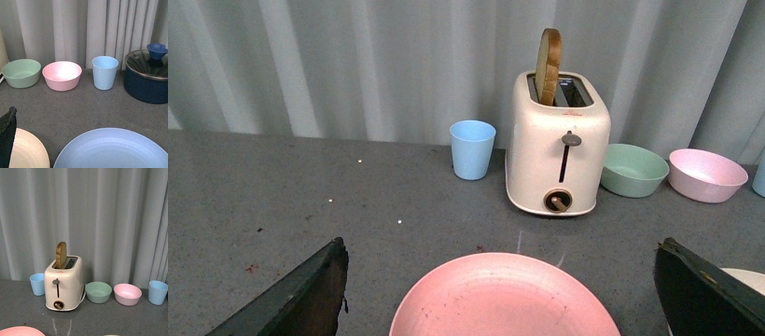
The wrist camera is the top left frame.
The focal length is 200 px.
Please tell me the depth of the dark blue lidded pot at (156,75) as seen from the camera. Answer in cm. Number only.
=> 49.9
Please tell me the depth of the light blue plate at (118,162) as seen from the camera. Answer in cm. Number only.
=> 37.9
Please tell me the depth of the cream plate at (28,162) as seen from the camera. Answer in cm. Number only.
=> 37.3
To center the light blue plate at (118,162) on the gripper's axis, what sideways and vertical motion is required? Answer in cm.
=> 6.3 right and 26.9 down
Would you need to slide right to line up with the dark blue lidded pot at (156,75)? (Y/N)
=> Y
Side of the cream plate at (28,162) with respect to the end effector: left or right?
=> left
